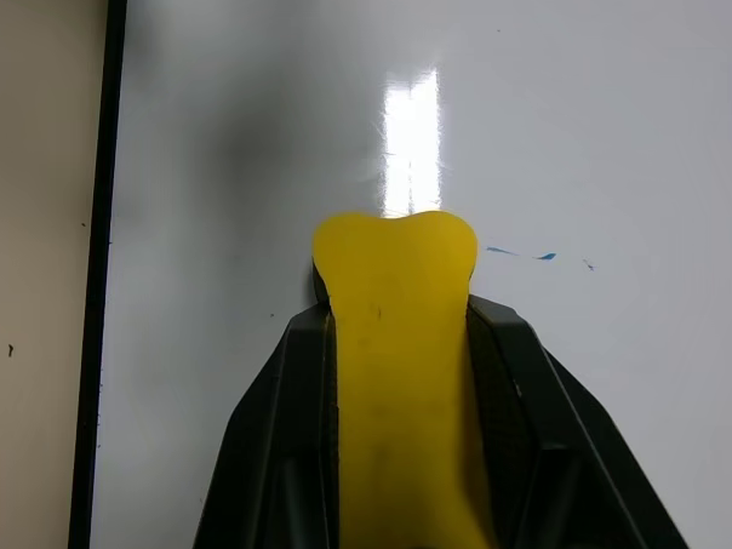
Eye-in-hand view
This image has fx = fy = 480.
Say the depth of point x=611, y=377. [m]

0.120m from the camera.

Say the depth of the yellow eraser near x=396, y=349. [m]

0.087m from the camera.

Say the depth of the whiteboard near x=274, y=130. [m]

0.123m from the camera.

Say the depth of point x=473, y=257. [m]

0.096m from the camera.

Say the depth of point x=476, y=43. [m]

0.131m from the camera.

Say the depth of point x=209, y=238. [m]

0.117m from the camera.

